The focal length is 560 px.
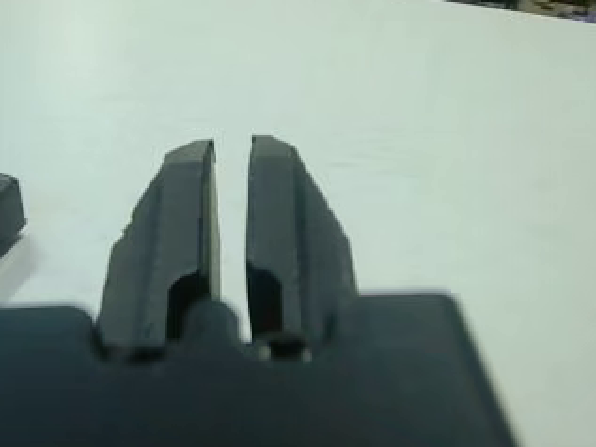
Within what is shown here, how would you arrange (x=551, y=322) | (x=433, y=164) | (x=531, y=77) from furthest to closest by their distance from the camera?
1. (x=531, y=77)
2. (x=433, y=164)
3. (x=551, y=322)

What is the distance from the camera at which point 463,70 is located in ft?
1.560

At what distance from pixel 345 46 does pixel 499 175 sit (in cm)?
20.8

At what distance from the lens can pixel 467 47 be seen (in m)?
0.519

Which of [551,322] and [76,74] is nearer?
[551,322]

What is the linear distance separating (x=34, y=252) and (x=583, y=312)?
0.781ft

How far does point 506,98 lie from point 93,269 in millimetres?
337

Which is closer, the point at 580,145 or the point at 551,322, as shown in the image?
the point at 551,322

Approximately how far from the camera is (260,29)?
502mm

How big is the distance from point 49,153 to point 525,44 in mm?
452

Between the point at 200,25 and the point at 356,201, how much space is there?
280 mm

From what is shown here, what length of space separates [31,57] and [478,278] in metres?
0.342

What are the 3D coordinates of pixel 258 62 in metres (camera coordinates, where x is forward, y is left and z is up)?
(0.436, 0.031, 0.128)

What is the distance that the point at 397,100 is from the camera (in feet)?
1.353

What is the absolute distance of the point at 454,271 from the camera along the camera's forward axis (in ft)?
0.879

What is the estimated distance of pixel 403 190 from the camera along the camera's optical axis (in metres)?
0.316

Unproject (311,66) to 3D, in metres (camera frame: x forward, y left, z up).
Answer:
(0.442, -0.011, 0.126)

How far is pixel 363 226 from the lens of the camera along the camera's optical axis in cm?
28.5

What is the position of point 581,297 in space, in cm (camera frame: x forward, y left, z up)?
(26.8, -12.4, -3.2)

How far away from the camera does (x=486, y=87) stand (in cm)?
44.9

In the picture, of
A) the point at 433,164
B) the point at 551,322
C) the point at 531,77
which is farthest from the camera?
the point at 531,77

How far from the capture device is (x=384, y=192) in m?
0.313

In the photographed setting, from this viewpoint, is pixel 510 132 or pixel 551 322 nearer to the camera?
pixel 551 322
